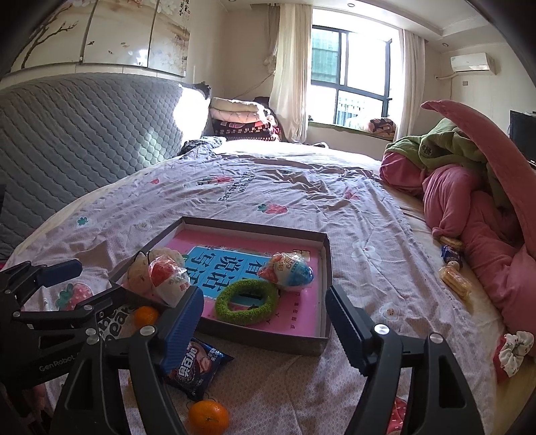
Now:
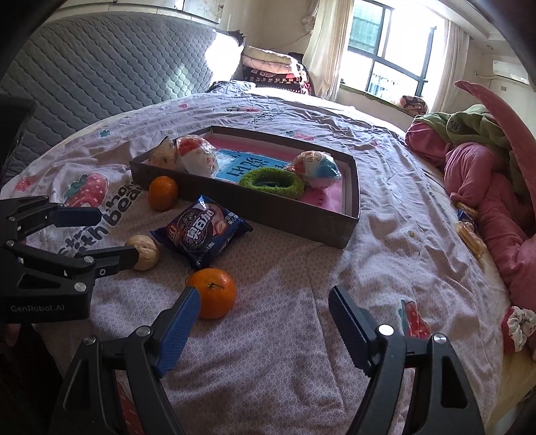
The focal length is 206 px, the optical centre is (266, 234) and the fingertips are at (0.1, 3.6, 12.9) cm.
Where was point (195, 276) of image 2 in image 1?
[193, 411]
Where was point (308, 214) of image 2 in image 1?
[282, 339]
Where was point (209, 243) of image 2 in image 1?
[199, 379]
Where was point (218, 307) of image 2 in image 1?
[217, 430]
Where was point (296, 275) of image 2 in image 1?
[277, 393]
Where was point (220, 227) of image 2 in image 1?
[205, 364]
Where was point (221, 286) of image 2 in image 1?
[216, 420]
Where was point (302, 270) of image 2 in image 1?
[282, 388]
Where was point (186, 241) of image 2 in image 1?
[179, 379]
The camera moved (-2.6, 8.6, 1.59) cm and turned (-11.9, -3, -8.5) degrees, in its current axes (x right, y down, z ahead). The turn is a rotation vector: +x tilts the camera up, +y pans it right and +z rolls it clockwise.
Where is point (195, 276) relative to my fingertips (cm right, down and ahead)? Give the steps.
In image 1: (193, 411)
Lens distortion: too large to triangulate
Estimated depth ≈ 13.9 cm
Right of the camera ≈ -5.1 cm
Down from the camera ≈ 3.0 cm
Offset = (right, down, depth) − fingertips = (-5.1, 3.0, 13.9) − (0.1, 3.6, 12.9) = (-5.2, -0.6, 1.0) cm
Would the fingertips close on that exact spot? no
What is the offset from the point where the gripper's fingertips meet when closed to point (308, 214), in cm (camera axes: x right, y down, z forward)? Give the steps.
In image 1: (282, 339)
Lens distortion: too large to triangulate
Estimated depth ≈ 18.9 cm
Right of the camera = (x − centre x) × depth ÷ focal length = (308 − 266) × 18.9 ÷ 206 = 3.9 cm
Down from the camera = (y − centre y) × depth ÷ focal length = (214 − 234) × 18.9 ÷ 206 = -1.8 cm
Offset = (right, down, depth) − fingertips = (3.9, -1.8, 18.9) − (0.1, 3.6, 12.9) = (3.8, -5.4, 6.0) cm
Would the fingertips close on that exact spot? no
